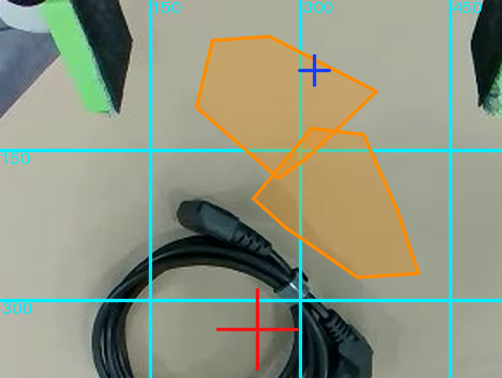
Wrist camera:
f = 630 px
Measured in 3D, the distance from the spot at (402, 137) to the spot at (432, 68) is 4.6 cm.
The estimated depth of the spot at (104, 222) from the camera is 39.1 cm.
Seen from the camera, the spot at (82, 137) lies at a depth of 37.9 cm.
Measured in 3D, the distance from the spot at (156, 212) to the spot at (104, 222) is 3.5 cm.
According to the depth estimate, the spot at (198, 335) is 40.6 cm from the camera.
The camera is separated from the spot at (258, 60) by 36.5 cm.
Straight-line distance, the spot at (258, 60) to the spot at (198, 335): 18.2 cm.
